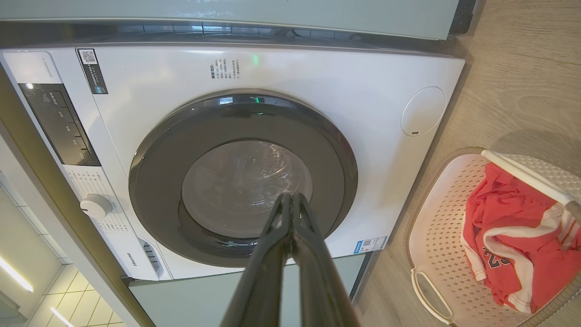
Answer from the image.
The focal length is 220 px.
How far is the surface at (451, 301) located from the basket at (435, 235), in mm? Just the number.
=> 127
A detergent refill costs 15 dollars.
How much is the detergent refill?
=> 15 dollars
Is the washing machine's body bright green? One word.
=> White
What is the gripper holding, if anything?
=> Nothing, it appears empty
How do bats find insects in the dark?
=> Many bats use echolocation, making calls and listening for the echoes.
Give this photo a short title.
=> Laundry day at the washer
